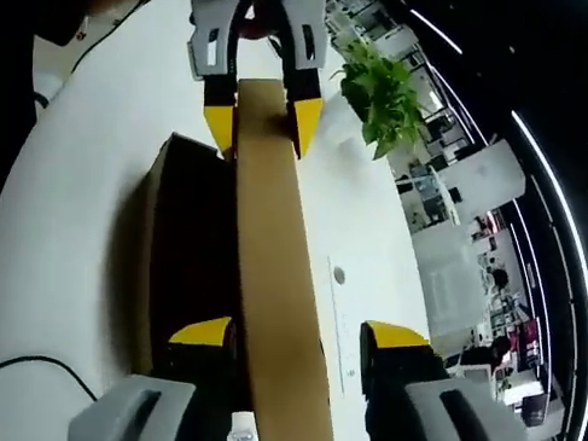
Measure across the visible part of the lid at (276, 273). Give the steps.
Actual span ≈ 3.9 cm
Endpoints: (240, 278), (311, 269)
Apparent span = √((311 - 240)² + (278 - 269)²) = 72 px
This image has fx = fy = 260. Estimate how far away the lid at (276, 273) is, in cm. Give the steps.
Depth = focal length × actual span / apparent span = 260 × 3.9 / 72 = 14.1 cm
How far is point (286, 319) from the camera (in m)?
0.123
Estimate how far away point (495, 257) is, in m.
4.069
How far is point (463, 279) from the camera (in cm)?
85.4
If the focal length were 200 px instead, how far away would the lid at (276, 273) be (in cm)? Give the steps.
Depth = focal length × actual span / apparent span = 200 × 3.9 / 72 = 10.8 cm
